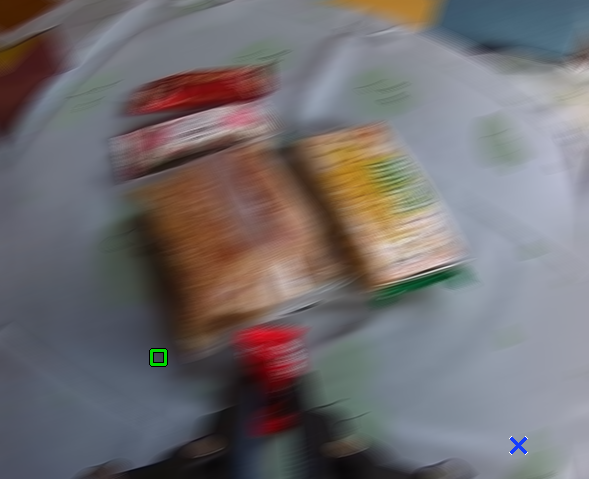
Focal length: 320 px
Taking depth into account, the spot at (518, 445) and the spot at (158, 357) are 0.18 metres apart.
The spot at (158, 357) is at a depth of 0.12 metres.
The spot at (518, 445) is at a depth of 0.11 metres.
